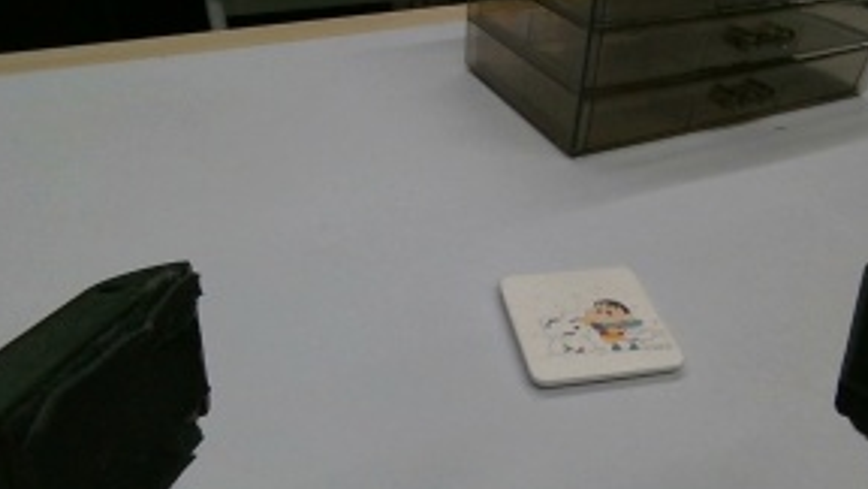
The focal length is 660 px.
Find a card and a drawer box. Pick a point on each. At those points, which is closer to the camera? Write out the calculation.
Card: pixel (589, 327), depth ≈ 24.4 cm
Drawer box: pixel (694, 22), depth ≈ 33.6 cm
Depths: 24.4 < 33.6
Answer: card
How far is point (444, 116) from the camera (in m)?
0.383
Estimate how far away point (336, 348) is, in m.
0.237
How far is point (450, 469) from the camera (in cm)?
20.2
